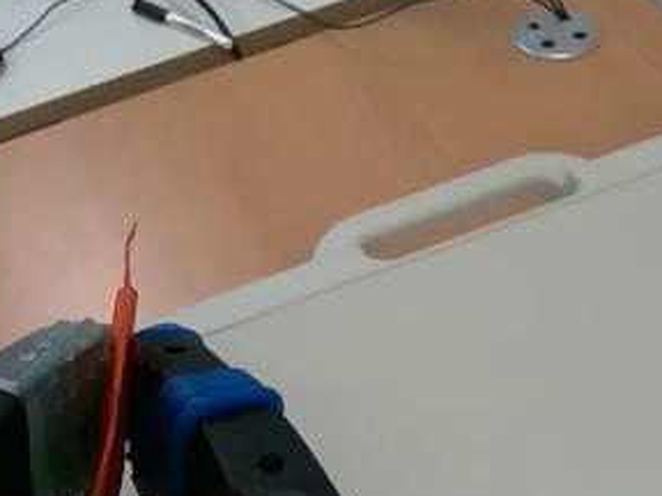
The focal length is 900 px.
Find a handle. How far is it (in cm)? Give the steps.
Pixel: (534, 175)
Edge pixels: (316, 251), (586, 162)
Size in the image = √((586 - 316)² + (251 - 162)²) = 284 px
Physical size ≈ 13.3 cm
Distance = focal length · physical size / size in the image = 900 · 13.3 / 284 = 42.1 cm
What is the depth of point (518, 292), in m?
0.369
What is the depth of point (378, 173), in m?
0.726
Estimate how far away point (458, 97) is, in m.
0.767
